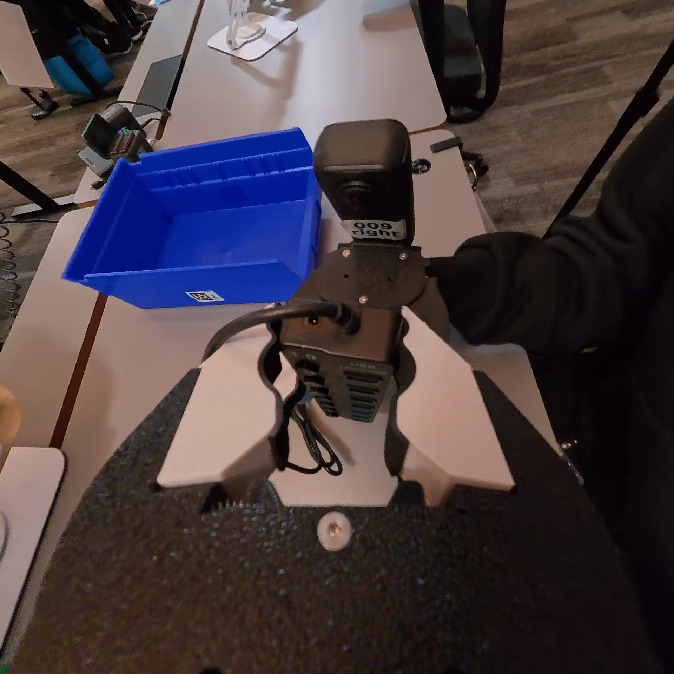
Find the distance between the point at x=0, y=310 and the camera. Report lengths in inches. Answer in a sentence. Looking through the camera, the point at x=0, y=310 is about 62.0 in away.
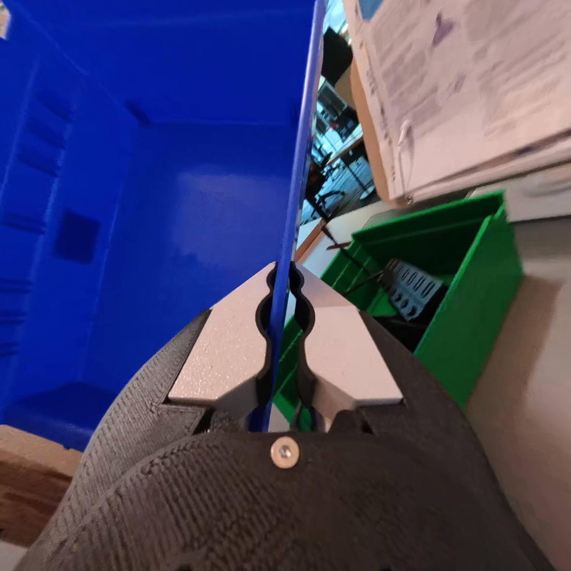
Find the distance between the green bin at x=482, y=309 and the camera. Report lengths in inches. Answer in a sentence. Looking through the camera, the green bin at x=482, y=309 is about 8.4 in away.
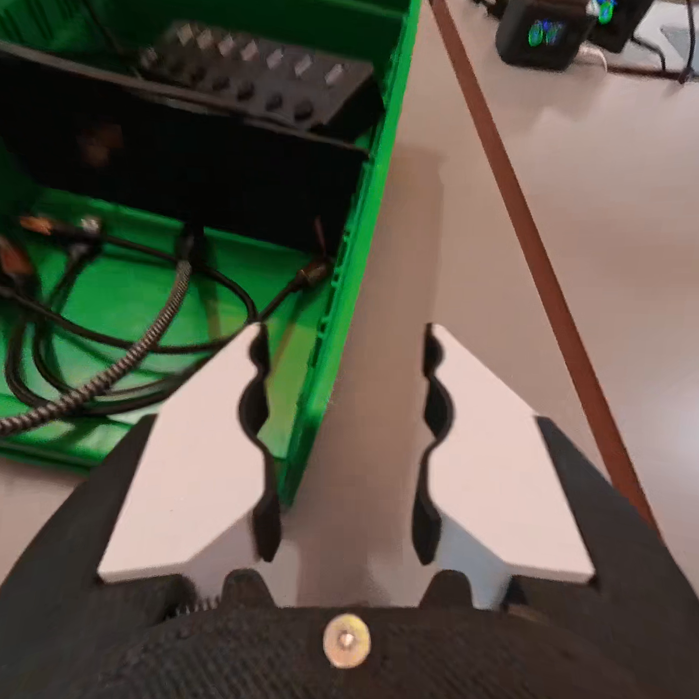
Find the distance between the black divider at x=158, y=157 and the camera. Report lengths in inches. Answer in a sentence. Looking through the camera, the black divider at x=158, y=157 is about 8.1 in away.
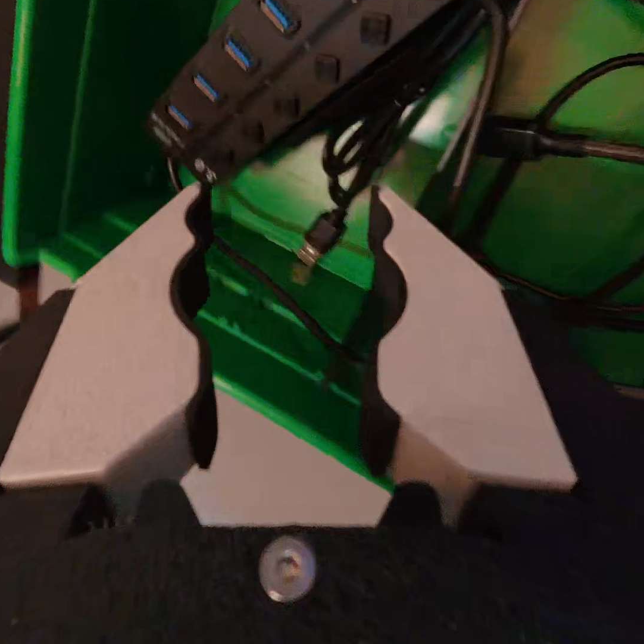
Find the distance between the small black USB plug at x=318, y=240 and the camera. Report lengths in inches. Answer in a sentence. Looking through the camera, the small black USB plug at x=318, y=240 is about 9.8 in away.
